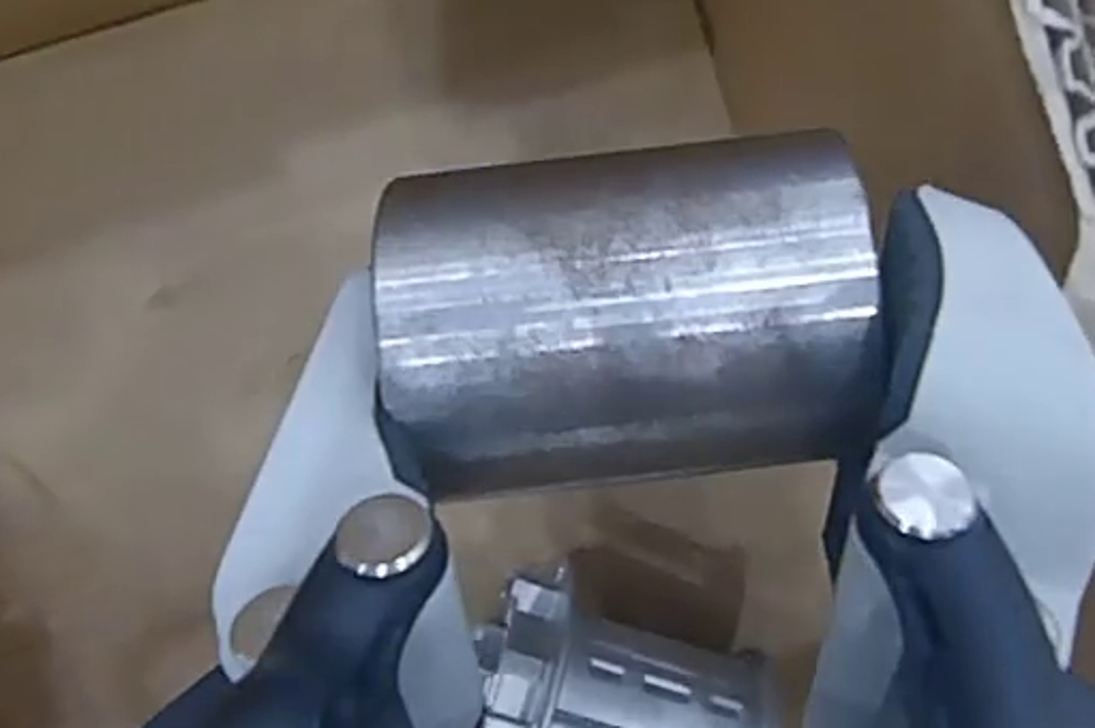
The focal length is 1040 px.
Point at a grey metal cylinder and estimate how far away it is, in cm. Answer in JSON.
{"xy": [622, 311], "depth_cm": 10.3}
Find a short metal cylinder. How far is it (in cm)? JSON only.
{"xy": [633, 726], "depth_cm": 22.0}
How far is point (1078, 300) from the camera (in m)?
0.114
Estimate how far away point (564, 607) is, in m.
0.234
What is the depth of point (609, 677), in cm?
22.4
